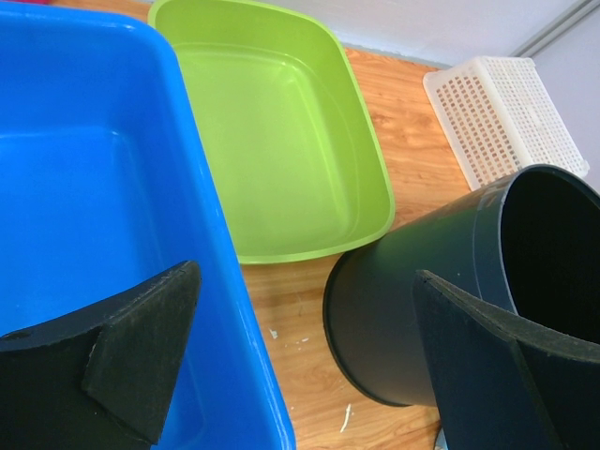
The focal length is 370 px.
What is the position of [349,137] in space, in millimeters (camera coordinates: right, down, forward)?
(63, -133, 535)

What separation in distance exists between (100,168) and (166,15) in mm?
208

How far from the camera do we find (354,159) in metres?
0.53

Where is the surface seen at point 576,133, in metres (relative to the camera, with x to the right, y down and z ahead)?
(0.574, -0.201, 0.768)

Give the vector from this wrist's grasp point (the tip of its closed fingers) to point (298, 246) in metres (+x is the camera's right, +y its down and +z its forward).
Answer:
(-0.009, 0.005, 0.346)

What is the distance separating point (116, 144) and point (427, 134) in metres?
0.54

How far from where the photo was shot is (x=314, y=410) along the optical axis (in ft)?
1.42

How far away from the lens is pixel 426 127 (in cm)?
70.1

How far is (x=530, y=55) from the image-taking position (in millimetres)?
826

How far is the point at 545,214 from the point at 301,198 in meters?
0.29

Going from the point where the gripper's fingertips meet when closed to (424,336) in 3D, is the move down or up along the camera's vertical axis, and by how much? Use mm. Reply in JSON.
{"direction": "down", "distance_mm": 21}

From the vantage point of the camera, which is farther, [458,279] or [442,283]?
[458,279]

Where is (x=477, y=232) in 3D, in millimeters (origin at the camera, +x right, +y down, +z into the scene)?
(136, 3, 287)

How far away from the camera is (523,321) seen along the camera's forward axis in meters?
0.09

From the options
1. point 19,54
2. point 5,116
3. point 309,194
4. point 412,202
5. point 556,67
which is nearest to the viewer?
point 19,54

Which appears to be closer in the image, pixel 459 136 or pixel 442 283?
pixel 442 283

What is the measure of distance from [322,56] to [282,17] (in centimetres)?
8.2

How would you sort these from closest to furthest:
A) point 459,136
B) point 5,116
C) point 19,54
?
point 19,54 → point 5,116 → point 459,136

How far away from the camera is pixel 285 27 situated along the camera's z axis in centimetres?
52.3

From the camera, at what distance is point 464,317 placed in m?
0.10

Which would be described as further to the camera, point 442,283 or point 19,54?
point 19,54

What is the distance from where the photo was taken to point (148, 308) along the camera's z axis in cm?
10.3

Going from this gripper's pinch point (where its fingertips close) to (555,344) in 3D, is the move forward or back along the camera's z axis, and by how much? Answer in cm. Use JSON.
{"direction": "back", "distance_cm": 7.4}

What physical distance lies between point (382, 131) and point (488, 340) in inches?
23.49

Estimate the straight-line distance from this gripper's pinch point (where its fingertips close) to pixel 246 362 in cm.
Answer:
13.8

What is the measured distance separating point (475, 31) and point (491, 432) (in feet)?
2.83

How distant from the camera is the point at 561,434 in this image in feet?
0.21
